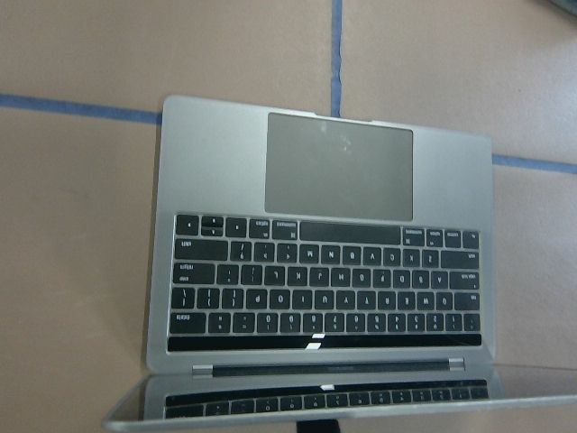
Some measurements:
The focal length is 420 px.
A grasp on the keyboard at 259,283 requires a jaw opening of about 4.1 in.
